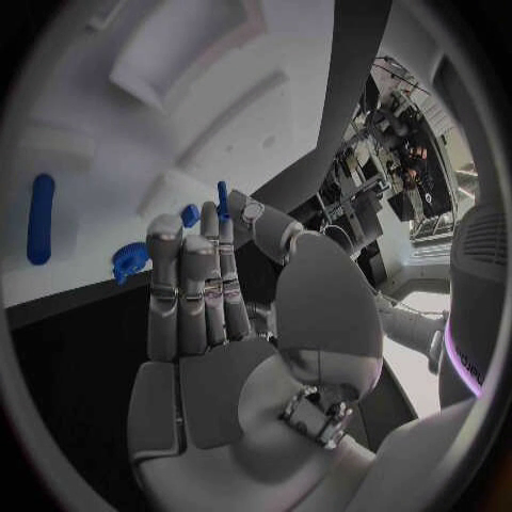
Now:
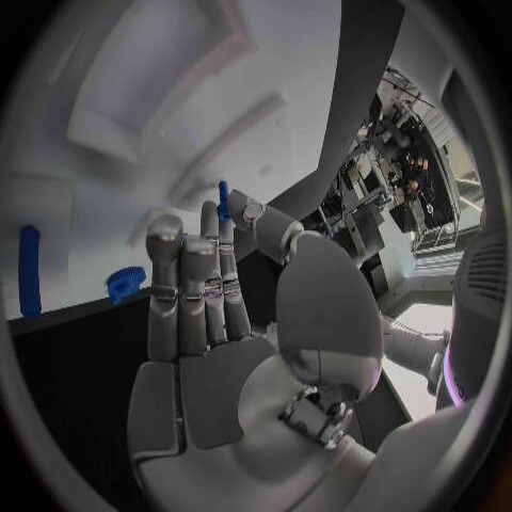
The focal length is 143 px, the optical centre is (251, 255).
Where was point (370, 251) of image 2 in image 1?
[369, 238]
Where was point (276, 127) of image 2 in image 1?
[280, 101]
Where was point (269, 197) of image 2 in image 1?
[271, 175]
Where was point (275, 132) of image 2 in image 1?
[279, 106]
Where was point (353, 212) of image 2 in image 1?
[351, 200]
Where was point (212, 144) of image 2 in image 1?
[225, 111]
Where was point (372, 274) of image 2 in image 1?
[371, 262]
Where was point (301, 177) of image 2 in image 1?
[301, 155]
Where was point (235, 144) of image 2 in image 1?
[244, 113]
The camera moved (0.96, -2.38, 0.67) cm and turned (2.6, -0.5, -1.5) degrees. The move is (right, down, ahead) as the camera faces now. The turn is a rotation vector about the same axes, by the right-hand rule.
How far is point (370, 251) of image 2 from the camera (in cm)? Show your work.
Match in image 1: (369, 238)
Lens distortion: too large to triangulate
Depth ≈ 104.2 cm
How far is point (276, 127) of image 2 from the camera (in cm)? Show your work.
Match in image 1: (280, 101)
Lens distortion: too large to triangulate
Depth ≈ 9.8 cm
